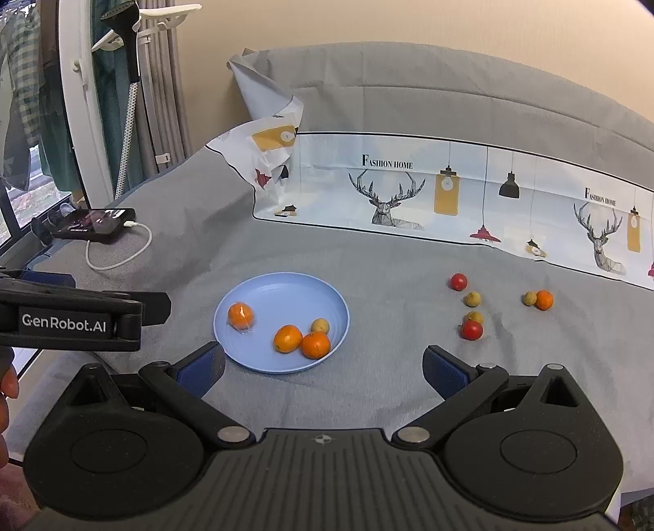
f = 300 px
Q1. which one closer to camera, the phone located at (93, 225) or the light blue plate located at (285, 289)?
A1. the phone

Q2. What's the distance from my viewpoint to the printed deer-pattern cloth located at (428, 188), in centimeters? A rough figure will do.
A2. 71 cm

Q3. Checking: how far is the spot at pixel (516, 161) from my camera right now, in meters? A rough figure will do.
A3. 0.61 m

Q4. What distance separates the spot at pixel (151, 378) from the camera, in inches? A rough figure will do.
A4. 3 in

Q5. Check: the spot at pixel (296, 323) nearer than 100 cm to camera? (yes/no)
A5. yes

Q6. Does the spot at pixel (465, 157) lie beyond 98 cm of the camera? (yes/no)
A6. no

